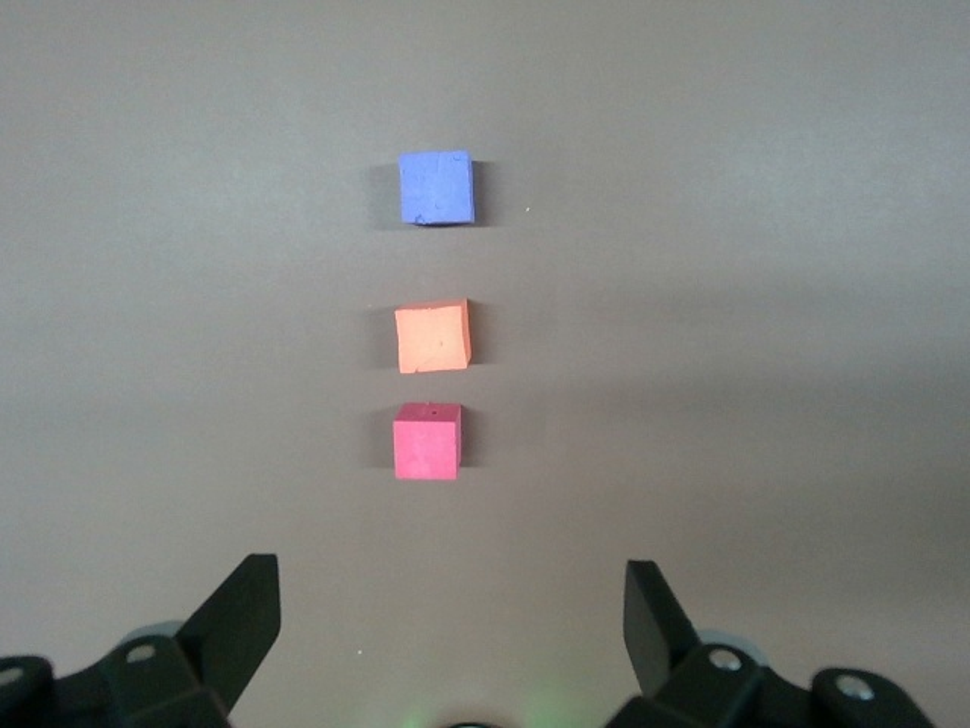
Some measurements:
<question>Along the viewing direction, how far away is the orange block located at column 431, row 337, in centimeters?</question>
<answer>The camera is 54 centimeters from the orange block located at column 431, row 337.</answer>
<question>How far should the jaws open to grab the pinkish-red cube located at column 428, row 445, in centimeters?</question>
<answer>Approximately 7 centimeters.</answer>
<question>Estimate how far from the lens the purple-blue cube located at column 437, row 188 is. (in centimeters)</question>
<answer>51 centimeters.</answer>
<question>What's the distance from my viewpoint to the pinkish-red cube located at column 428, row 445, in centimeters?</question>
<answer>It's roughly 56 centimeters from the lens.</answer>
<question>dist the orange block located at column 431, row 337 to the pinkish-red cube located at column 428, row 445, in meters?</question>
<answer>Close to 0.10 meters.</answer>
